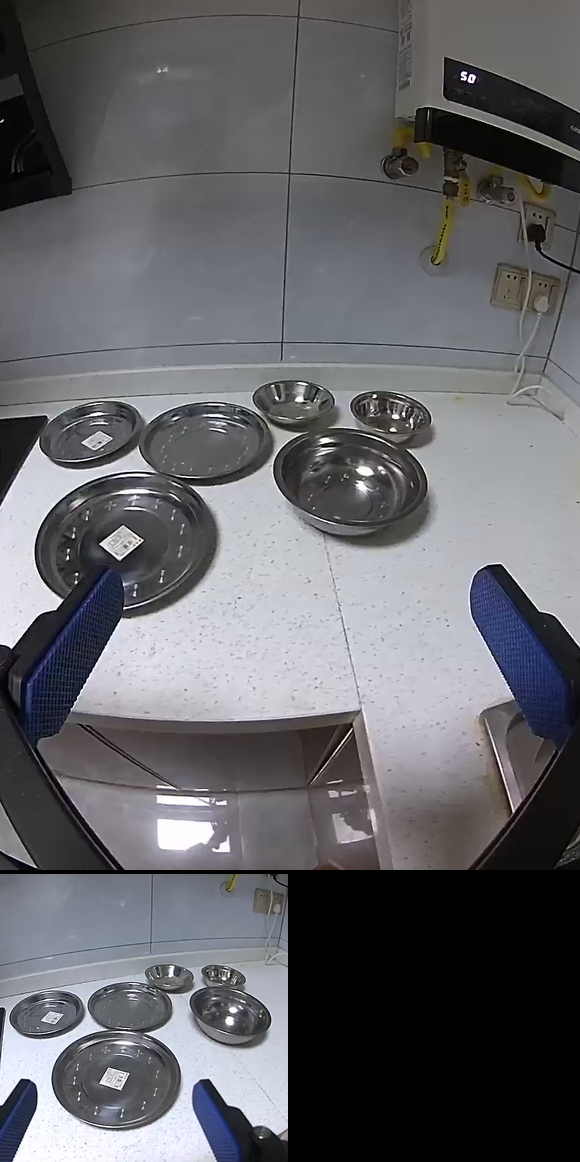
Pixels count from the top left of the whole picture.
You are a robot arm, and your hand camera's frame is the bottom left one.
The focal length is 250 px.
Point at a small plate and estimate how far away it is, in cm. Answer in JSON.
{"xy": [46, 1018], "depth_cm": 55.2}
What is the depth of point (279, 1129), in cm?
29.6
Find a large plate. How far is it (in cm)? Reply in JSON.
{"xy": [116, 1079], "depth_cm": 40.5}
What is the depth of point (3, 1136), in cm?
7.4
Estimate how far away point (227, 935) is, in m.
0.750
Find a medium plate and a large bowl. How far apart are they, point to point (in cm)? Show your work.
Medium plate: at (129, 1006), depth ≈ 58.5 cm
Large bowl: at (230, 1014), depth ≈ 53.0 cm
Offset across the image ≈ 23.0 cm
Depth offset = 58.5 − 53.0 = 5.5 cm
Total distance = √(offset across the image² + depth offset²) = √(23.0² + 5.5²) = 23.6 cm
